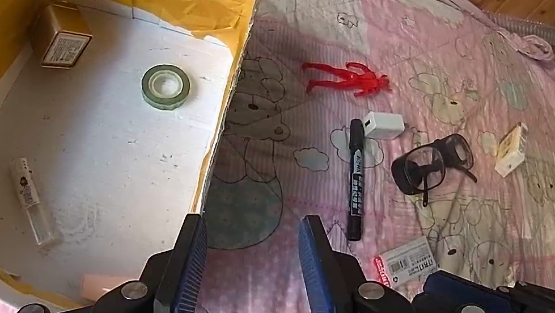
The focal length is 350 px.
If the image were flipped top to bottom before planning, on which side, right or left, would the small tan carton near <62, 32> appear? Left
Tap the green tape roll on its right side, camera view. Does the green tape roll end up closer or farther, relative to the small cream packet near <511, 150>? Farther
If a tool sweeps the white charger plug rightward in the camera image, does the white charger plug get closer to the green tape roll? No
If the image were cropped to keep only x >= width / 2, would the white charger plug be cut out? No
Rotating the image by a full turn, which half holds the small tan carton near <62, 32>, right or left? Left
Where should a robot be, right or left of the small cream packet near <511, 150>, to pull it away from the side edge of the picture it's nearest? Left
